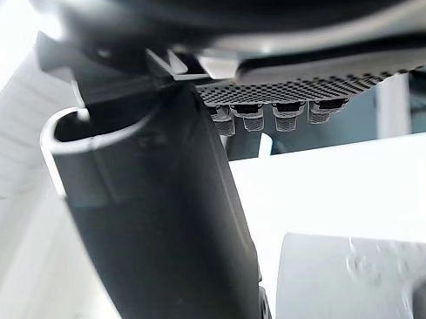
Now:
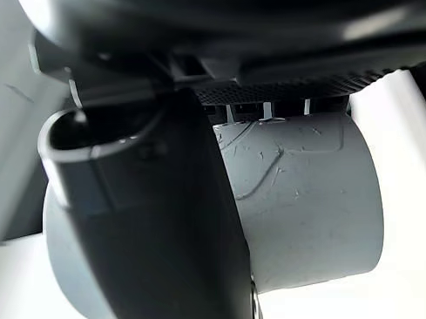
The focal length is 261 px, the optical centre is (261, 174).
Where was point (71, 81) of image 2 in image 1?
on the gripper
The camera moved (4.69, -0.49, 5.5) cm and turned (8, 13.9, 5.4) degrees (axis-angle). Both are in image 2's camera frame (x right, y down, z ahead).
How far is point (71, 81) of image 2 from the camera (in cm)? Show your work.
Same point in image 1: it moves with the camera, so can't triangulate
Depth ≈ 4.8 cm
